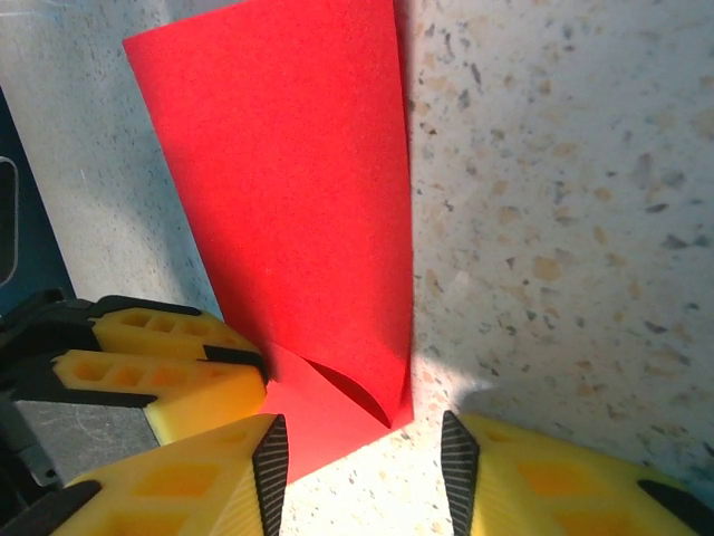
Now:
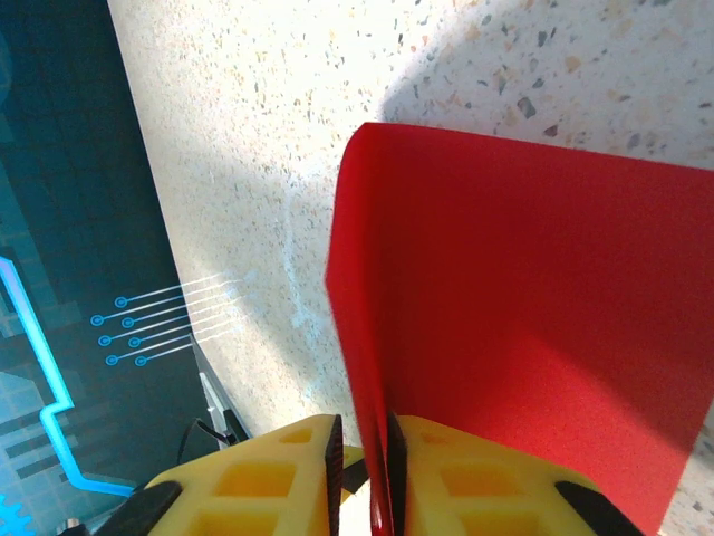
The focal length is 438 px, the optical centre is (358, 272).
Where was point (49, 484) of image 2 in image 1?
out of view
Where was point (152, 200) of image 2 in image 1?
[47, 233]
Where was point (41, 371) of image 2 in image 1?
out of view
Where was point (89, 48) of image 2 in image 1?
out of view
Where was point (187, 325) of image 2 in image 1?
hidden
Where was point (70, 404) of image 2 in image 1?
out of view
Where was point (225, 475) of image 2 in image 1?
on the gripper
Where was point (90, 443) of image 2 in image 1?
out of view
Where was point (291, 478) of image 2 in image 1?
on the gripper
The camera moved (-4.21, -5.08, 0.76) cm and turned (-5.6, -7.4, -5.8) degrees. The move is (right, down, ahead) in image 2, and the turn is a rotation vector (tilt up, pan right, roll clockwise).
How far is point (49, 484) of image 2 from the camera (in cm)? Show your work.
Match in image 1: out of view, so can't triangulate
Depth by eye ≈ 71.0 cm
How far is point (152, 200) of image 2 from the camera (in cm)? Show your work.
Match in image 1: (47, 233)
Lens distortion: small
Corrected for the turn = (47, 233) rotated by (5.6, 7.4, 5.8) degrees = (128, 167)
Shift in y = 167 - 200 = -33 px
Pixels from centre = 167 - 272 = -105 px
Depth = (focal length · move down - pixels from centre · move ahead) / shift = (438 · (-5.08) - (-105) · 0.76) / (-33) = (-2225.04 - (-79.8)) / (-33) = -2145.24 / (-33) = 65.0 cm
